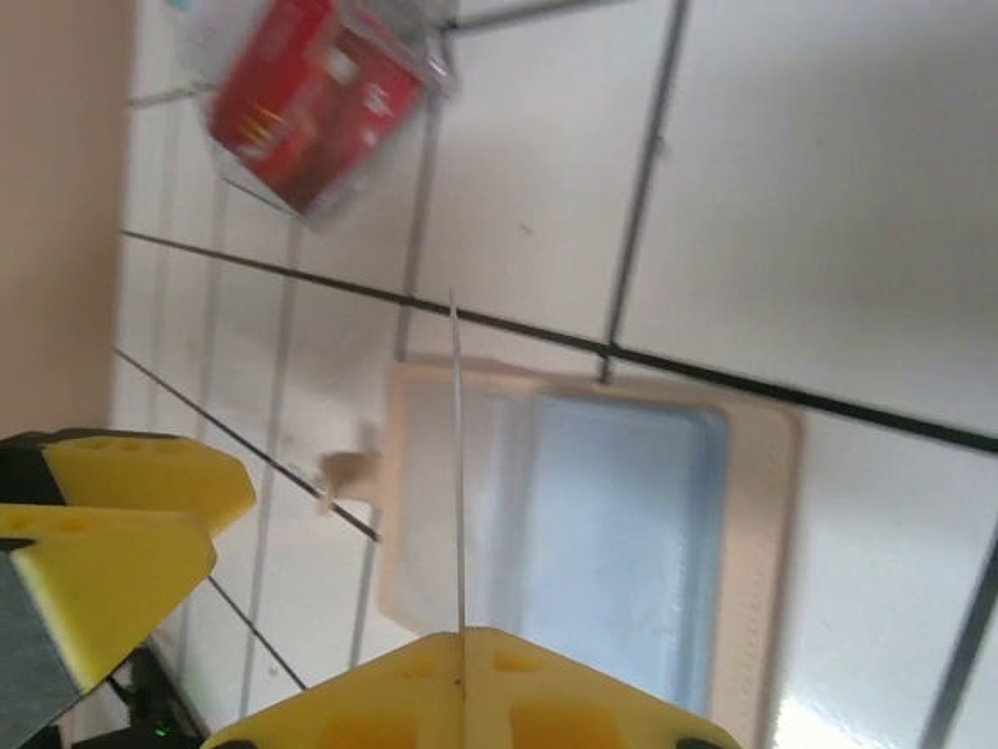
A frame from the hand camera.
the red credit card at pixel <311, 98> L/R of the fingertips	Left
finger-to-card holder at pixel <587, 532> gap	107 mm
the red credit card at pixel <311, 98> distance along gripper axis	214 mm
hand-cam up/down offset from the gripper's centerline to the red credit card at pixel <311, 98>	Up 67 mm
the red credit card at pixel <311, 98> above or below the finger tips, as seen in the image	Above
